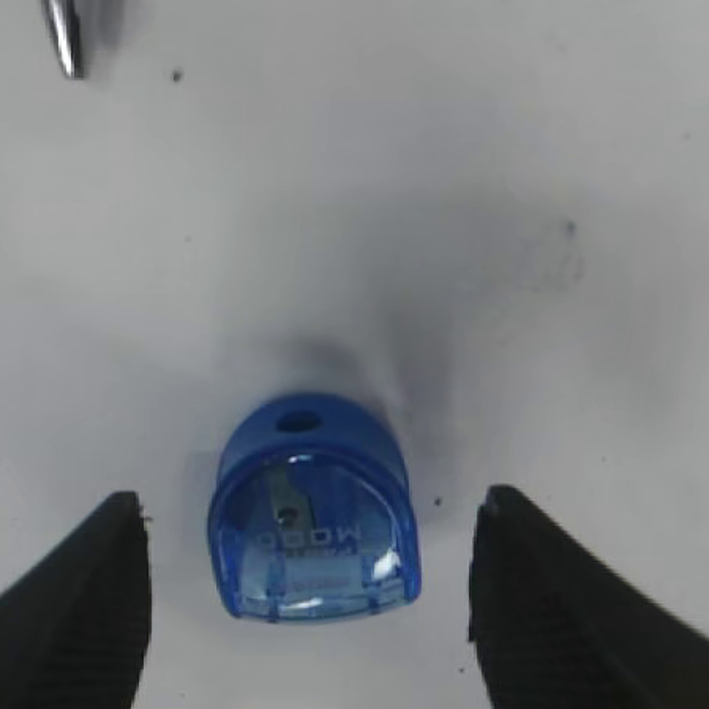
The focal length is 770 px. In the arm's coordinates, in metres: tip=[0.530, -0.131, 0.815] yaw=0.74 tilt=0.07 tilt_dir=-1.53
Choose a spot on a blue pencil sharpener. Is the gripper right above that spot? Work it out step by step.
Blue pencil sharpener: pixel (313, 525)
Going straight down, the gripper lands at: (308, 483)
Gap right in the picture ~ 0.000 m
Gap up in the picture ~ -0.008 m
Picture right, in the arm's axes = (cos(yaw), sin(yaw)) = (cos(0.74), sin(0.74)) = (0.738, 0.674)
Picture up, in the arm's axes = (-sin(yaw), cos(yaw)) = (-0.674, 0.738)
Move = gap right * picture right + gap up * picture up = 0.000 * (0.738, 0.674) + (-0.008) * (-0.674, 0.738) = (0.005, -0.006) m
Target = tip + move = (0.530, -0.131) + (0.005, -0.006) = (0.535, -0.137) m
Length of the move = sqrt(0.005**2 + (-0.006)**2) = 0.008 m
Lined up (within 0.02 m)? 0.008 < 0.02, so yes
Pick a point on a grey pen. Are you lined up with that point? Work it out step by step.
Grey pen: pixel (67, 48)
Going straight down, the gripper lands at: (308, 483)
Gap right in the picture ~ -0.035 m
Gap up in the picture ~ 0.066 m
Picture right, in the arm's axes = (cos(yaw), sin(yaw)) = (cos(0.74), sin(0.74)) = (0.738, 0.674)
Picture up, in the arm's axes = (-sin(yaw), cos(yaw)) = (-0.674, 0.738)
Move = gap right * picture right + gap up * picture up = -0.035 * (0.738, 0.674) + 0.066 * (-0.674, 0.738) = (-0.070, 0.025) m
Target = tip + move = (0.530, -0.131) + (-0.070, 0.025) = (0.460, -0.106) m
Length of the move = sqrt((-0.070)**2 + 0.025**2) = 0.074 m
Lined up (within 0.02 m)? 0.074 >= 0.02, so no
